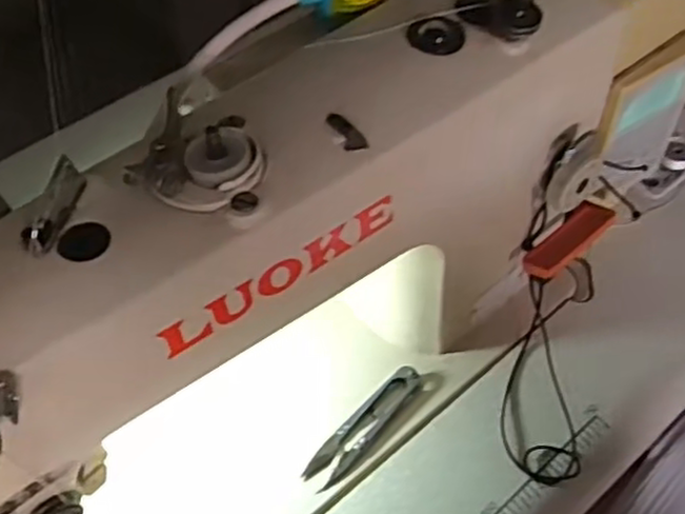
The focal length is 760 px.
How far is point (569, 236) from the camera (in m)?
0.493
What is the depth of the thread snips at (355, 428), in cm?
49.6
